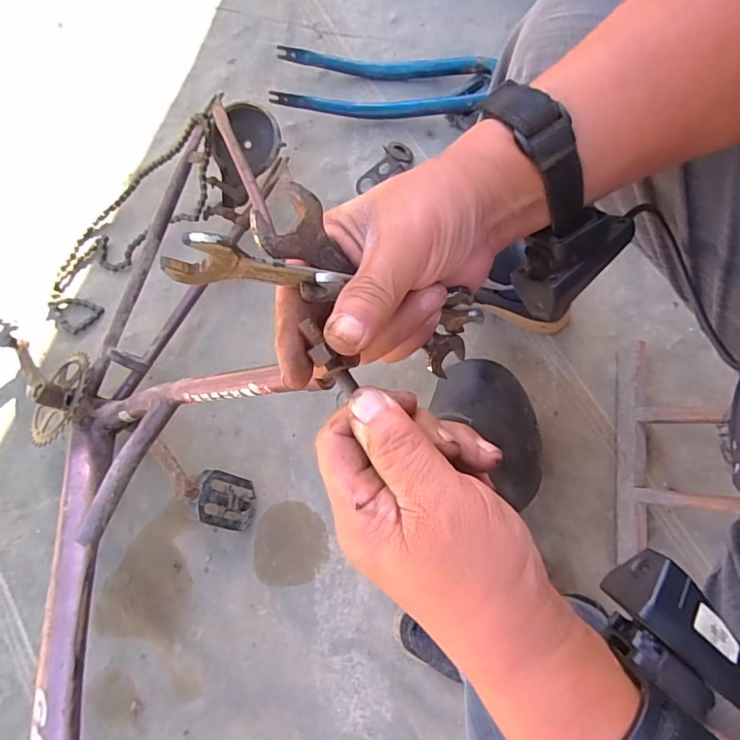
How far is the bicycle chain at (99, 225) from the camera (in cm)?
74.6
